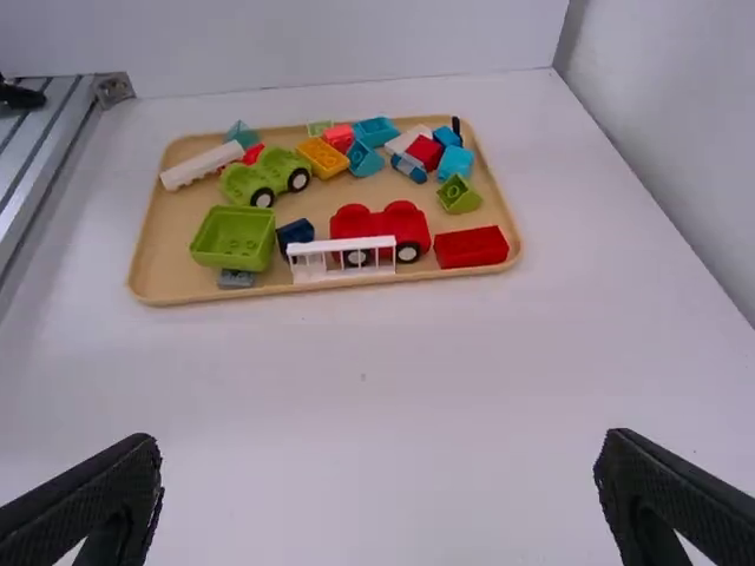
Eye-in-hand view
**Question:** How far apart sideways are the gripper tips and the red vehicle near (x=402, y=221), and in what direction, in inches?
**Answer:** 0.8 inches to the right

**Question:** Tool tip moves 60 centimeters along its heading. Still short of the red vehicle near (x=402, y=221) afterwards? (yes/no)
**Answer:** no

